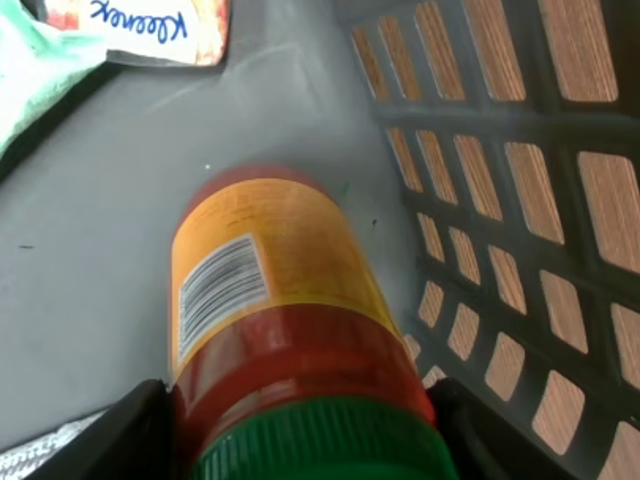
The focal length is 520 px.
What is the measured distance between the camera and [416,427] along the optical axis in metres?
0.075

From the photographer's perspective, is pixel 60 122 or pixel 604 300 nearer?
pixel 604 300

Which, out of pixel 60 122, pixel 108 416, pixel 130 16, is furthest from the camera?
pixel 60 122

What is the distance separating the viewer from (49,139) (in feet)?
0.583

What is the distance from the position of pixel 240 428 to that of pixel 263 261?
37 mm

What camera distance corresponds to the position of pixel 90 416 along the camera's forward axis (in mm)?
214

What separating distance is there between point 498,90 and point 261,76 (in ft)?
0.322

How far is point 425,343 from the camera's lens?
20.0 cm

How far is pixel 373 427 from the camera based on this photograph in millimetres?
71

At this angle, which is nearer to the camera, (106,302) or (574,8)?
(574,8)

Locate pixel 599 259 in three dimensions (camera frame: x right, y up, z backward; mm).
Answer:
(57, -4, -107)

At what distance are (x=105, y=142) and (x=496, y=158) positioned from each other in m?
0.134

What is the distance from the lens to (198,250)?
11.7 cm

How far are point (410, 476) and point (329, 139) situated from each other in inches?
5.71

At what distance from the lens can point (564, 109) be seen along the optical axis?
0.095m

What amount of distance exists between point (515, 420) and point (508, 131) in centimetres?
8.9

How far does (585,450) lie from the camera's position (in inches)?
5.18

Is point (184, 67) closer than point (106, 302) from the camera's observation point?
Yes

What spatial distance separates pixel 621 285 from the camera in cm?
10.4

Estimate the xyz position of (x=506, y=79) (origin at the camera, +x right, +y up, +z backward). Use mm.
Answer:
(39, 33, -106)

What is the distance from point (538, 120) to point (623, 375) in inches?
2.36

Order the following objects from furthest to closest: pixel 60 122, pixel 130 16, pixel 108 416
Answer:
pixel 60 122 > pixel 130 16 > pixel 108 416

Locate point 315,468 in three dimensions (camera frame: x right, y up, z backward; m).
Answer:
(-0.001, -0.029, -0.065)
